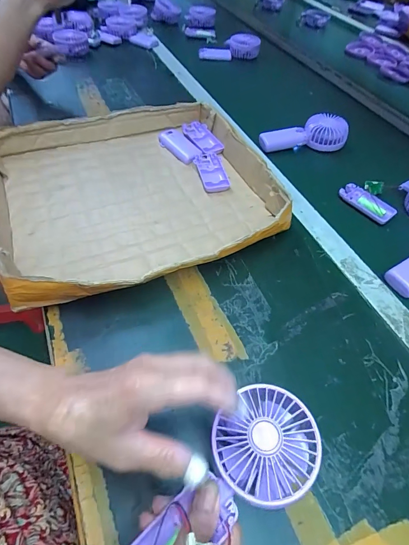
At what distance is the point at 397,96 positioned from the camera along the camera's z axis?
37.81 inches

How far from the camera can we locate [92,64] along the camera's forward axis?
0.871 metres

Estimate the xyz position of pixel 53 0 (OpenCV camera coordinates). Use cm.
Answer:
(-26.6, -47.9, 53.2)

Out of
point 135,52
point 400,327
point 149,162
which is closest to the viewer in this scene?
point 400,327

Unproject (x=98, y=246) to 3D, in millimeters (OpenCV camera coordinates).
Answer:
(-154, -40, 468)

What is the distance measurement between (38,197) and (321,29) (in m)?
1.383

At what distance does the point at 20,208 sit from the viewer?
1.653 ft

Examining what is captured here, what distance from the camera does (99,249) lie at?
1.519 feet

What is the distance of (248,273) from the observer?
1.515 ft

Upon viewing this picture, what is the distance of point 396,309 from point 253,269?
0.198 meters

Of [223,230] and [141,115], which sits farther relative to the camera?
[141,115]

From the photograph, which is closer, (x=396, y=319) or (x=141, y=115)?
(x=396, y=319)

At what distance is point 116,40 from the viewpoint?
966 mm

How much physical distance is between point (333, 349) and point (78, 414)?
30.2 centimetres

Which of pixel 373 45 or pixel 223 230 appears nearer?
pixel 223 230

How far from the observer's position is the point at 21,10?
1.860 ft

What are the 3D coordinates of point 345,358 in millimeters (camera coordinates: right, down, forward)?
(172, 102, 399)

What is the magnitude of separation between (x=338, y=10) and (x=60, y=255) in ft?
5.495

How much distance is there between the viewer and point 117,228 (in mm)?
490

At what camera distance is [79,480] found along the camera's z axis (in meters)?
0.315

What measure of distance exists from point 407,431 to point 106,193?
0.521m

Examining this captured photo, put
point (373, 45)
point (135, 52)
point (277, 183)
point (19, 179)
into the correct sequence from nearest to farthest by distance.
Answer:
point (277, 183) → point (19, 179) → point (135, 52) → point (373, 45)

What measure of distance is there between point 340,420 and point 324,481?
0.203 ft
